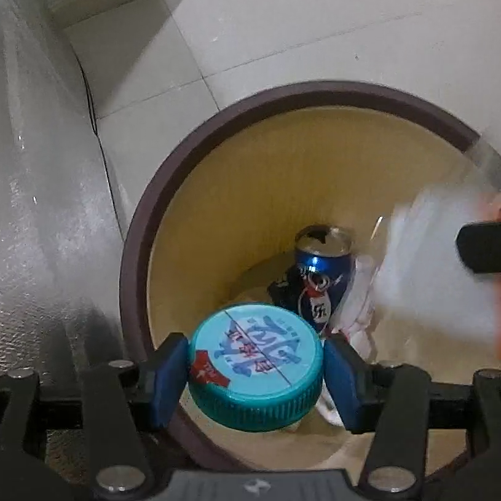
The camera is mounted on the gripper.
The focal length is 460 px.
Which of these is closer to the viewer: the round bin at pixel 133,257 or the teal bottle cap at pixel 257,358? teal bottle cap
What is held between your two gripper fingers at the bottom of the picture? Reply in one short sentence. It is a teal screw cap with printing on its top.
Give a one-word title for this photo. Disposal
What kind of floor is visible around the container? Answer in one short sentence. It is a pale tiled floor.
